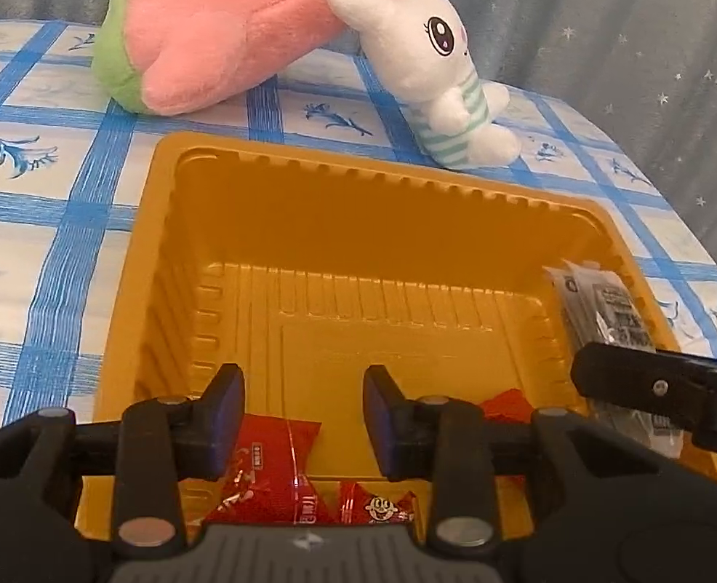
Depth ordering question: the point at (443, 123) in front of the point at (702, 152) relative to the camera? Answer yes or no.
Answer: Yes
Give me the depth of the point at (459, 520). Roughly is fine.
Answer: It's roughly 3 inches from the lens.
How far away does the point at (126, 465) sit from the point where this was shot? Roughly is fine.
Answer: The point at (126, 465) sits about 3 inches away.
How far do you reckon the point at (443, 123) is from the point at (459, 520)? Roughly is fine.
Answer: Roughly 14 inches.
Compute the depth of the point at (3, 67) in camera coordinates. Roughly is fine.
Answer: Its depth is about 15 inches.
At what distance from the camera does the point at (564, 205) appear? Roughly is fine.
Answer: Its depth is about 12 inches.
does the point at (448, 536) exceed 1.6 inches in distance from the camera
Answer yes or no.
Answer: Yes
